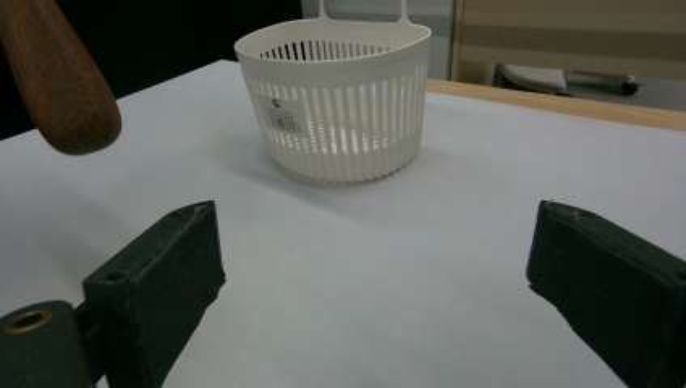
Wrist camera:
**Question:** Which is closer: the basket located at (340, 101), the surface at (525, 29)?
**Answer:** Checking the basket located at (340, 101) against the surface at (525, 29), the one with less depth is the basket located at (340, 101).

**Question:** What's the camera's distance to the surface at (474, 28)?
**Answer:** From where the picture was taken, the surface at (474, 28) is about 132.9 cm away.

**Question:** Along the viewing direction, how far away is the surface at (408, 350)?
**Answer:** The surface at (408, 350) lies at roughly 17.1 cm from the camera.

**Question:** Give me the range from the camera to the surface at (550, 265).
**Answer:** The estimated depth of the surface at (550, 265) from the camera is 8.6 cm.

**Question:** whether the surface at (38, 162) is farther from the viewer than the surface at (356, 52)
True or false?
**Answer:** true

